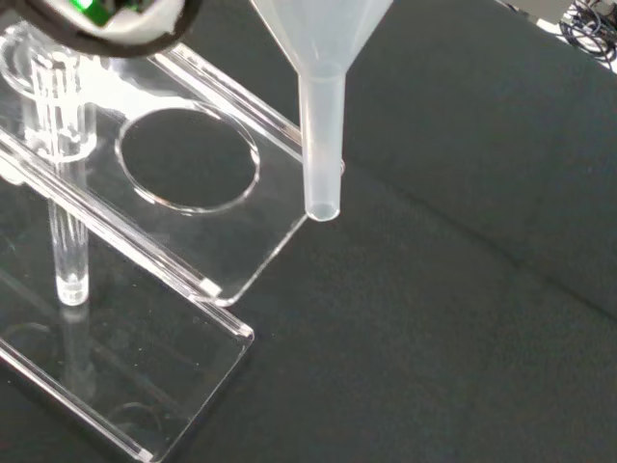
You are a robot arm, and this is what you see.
camera-to-spot at (x=539, y=246) distance (cm) = 49.3
depth reading for the spot at (x=549, y=417) (cm) = 40.8
more distant of the spot at (x=108, y=68) / the spot at (x=201, y=256) = spot at (x=108, y=68)
nearer the camera, the spot at (x=602, y=80) or the spot at (x=152, y=194) = spot at (x=152, y=194)
depth to the spot at (x=387, y=152) (cm) = 49.7
